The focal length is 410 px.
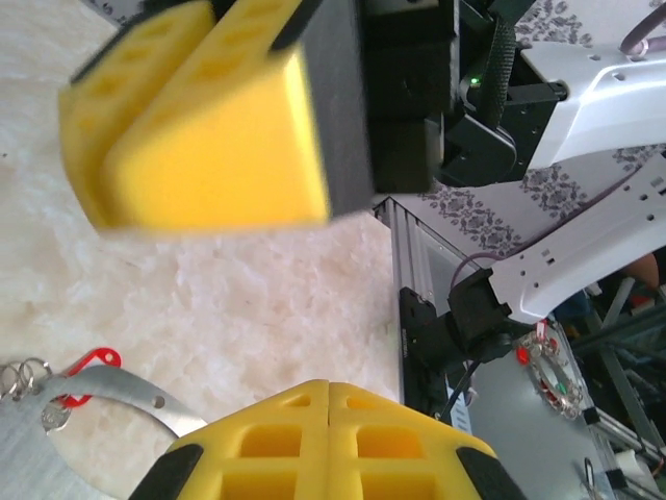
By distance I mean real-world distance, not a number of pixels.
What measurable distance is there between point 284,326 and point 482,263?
560mm

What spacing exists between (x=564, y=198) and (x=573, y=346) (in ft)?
10.99

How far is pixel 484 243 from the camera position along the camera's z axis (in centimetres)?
80.7

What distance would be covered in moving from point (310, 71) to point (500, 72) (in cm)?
15.8

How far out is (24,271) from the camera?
0.939 ft

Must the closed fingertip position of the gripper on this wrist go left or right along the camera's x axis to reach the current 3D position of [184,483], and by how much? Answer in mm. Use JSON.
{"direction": "left", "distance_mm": 20}

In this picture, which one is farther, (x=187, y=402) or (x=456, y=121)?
(x=187, y=402)

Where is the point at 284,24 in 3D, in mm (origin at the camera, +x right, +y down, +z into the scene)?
(-8, -42, 75)

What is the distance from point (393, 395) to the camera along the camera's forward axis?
46.4 cm

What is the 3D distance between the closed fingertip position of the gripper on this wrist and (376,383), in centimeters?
38.1

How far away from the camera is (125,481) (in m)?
0.26

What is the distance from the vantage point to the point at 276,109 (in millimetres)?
67

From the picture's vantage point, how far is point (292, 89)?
0.07 metres

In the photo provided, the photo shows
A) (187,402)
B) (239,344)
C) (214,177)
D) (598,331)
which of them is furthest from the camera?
(598,331)

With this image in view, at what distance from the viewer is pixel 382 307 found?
54.4cm

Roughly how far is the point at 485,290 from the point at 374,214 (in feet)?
0.97

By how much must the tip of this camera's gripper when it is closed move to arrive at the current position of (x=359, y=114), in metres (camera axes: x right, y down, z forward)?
(0.007, -0.066, 0.001)

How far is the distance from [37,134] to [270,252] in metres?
0.24

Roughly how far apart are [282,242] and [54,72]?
0.29 metres

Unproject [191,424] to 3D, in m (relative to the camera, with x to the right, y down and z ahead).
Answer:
(-0.100, 0.127, 0.302)

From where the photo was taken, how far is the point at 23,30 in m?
0.41

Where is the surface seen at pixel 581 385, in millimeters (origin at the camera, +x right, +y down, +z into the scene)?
(540, 280, 857)

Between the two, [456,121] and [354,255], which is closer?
[456,121]

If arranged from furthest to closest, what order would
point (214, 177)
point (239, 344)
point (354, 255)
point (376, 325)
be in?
point (354, 255), point (376, 325), point (239, 344), point (214, 177)

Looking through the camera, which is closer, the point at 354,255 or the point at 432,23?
the point at 432,23

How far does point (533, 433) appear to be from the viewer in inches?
24.36

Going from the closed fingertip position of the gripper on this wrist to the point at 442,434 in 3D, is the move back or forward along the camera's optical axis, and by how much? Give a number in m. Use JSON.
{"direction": "back", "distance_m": 0.026}
